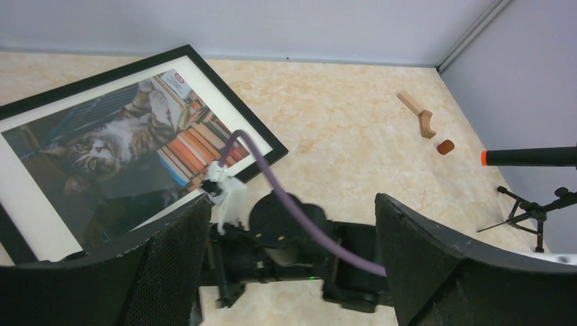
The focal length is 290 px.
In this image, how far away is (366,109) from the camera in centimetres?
74.9

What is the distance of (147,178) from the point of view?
0.497 m

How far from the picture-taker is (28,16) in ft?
1.706

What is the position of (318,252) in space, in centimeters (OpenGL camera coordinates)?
(2.3, -8.4, -27.7)

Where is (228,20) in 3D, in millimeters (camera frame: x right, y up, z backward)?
(-140, 310, -635)

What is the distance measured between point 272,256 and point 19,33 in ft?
2.108

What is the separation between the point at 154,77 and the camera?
605mm

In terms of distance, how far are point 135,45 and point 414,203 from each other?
0.693 meters

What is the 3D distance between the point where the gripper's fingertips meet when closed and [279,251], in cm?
13.0

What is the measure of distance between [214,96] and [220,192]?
33.2 cm

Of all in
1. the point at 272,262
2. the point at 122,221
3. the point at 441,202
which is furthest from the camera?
the point at 441,202

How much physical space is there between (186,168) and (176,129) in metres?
0.086

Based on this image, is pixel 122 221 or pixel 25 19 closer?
pixel 122 221

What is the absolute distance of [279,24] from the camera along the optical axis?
678mm

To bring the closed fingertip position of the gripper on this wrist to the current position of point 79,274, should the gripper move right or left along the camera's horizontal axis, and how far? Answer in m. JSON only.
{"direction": "left", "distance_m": 0.041}

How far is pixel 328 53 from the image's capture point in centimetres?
79.8

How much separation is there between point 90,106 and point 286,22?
443mm

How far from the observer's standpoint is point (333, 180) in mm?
610

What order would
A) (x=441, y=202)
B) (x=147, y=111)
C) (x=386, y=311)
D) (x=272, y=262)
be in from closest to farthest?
(x=272, y=262) → (x=386, y=311) → (x=147, y=111) → (x=441, y=202)

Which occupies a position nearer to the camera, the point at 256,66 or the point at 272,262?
the point at 272,262

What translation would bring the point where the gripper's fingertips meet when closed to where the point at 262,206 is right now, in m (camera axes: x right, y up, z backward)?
(-0.029, -0.023, -0.136)

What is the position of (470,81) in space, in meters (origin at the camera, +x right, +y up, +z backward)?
(0.554, 0.254, -0.911)

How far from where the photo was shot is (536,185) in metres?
0.766

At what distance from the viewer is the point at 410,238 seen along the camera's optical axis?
10.3 cm

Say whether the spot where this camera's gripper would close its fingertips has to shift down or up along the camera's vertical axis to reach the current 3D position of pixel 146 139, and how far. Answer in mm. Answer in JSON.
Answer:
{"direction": "up", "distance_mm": 62}

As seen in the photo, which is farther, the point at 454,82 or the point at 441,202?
the point at 454,82

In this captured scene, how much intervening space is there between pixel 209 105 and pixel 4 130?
32.9 centimetres
